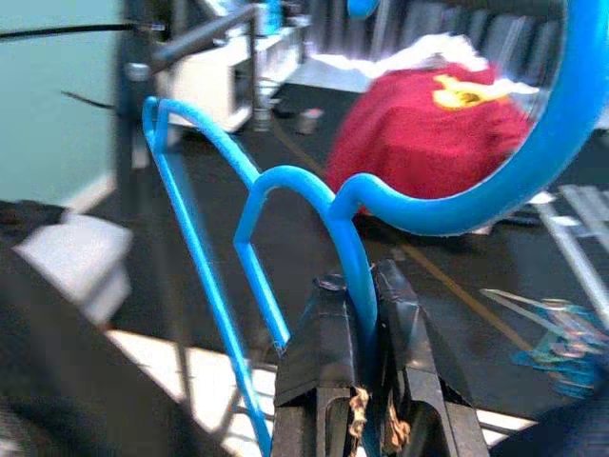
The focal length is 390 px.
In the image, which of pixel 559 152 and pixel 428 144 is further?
pixel 428 144

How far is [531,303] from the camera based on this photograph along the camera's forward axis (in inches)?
45.24

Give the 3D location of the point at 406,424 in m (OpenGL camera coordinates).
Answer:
(0.017, -0.035, -0.065)

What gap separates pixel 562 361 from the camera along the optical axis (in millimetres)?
996

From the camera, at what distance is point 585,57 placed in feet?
0.22

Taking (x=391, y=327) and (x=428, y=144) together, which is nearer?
(x=391, y=327)

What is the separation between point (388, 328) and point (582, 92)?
0.06 metres

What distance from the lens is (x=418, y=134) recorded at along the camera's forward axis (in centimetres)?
118.2

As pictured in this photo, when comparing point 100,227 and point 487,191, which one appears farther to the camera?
point 100,227

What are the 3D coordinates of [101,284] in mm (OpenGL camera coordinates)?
(-450, -138, -837)

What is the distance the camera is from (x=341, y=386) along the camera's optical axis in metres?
0.06

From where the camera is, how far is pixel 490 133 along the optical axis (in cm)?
115.6

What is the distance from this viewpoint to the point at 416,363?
0.221 ft

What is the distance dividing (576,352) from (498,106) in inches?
29.49

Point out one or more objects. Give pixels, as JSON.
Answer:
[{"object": "hanger", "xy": [286, 181]}]

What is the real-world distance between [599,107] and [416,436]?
2.59 inches

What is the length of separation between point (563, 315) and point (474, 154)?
0.54 metres

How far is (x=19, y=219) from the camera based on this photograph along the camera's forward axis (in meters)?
0.80
